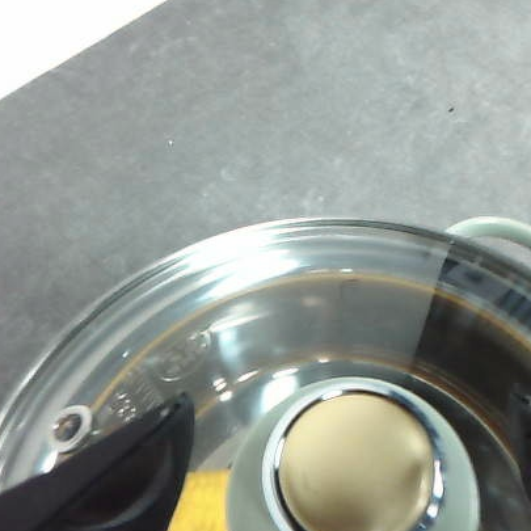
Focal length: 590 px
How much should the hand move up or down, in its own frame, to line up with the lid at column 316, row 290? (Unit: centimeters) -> 2.0 cm down
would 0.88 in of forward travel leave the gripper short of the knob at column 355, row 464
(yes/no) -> no
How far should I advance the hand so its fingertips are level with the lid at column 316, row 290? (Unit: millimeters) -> about 130 mm
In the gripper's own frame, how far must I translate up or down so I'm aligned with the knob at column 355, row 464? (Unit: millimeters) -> 22 mm down
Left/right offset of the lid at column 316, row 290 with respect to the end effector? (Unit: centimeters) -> 1.5 cm to the left
